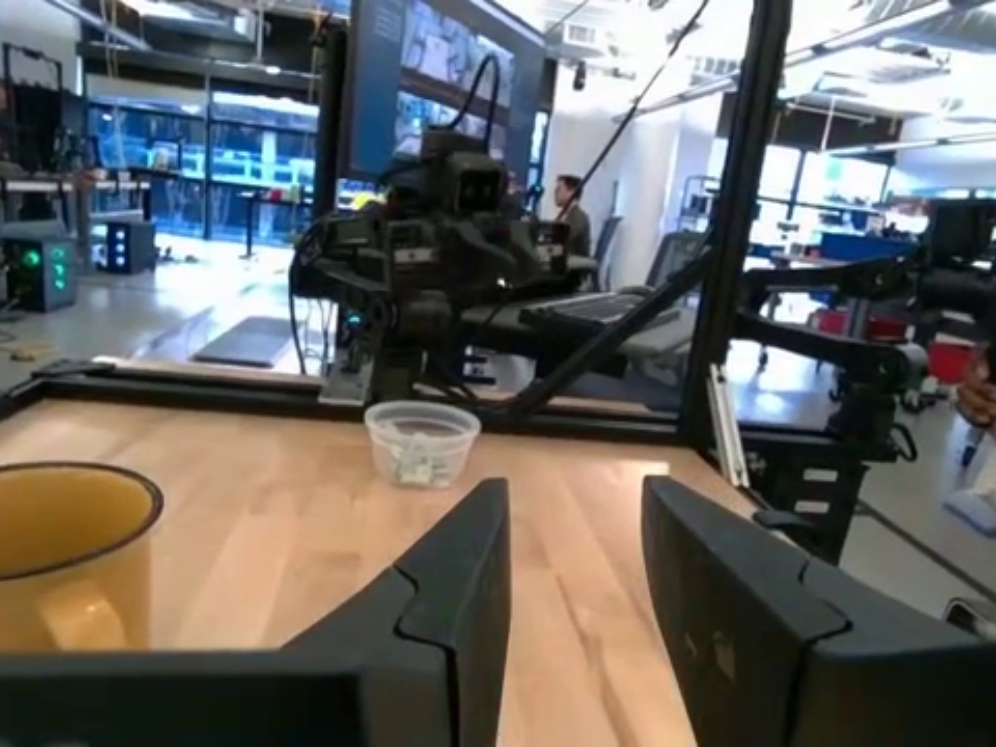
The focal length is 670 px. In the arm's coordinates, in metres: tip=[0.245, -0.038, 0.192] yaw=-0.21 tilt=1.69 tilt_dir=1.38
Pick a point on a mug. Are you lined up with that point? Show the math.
Mug: at (3, 552)
Going straight down, the gripper lands: below the picture
Error right in the picture ≈ -0.251 m
Error up in the picture ≈ 0.204 m
Picture right, in the arm's axes = (cos(yaw), sin(yaw)) = (cos(-0.21), sin(-0.21)) = (0.978, -0.208)
Picture up, in the arm's axes = (-sin(yaw), cos(yaw)) = (0.208, 0.978)
Move = error right · picture right + error up · picture up = -0.251 · (0.978, -0.208) + 0.204 · (0.208, 0.978) = (-0.203, 0.252) m
Goal = tip + move = (0.245, -0.038) + (-0.203, 0.252) = (0.042, 0.214) m
Distance to move = √((-0.203)² + 0.252²) = 0.324 m
Lined up (within 0.02 m)? 0.324 ≥ 0.02, so no
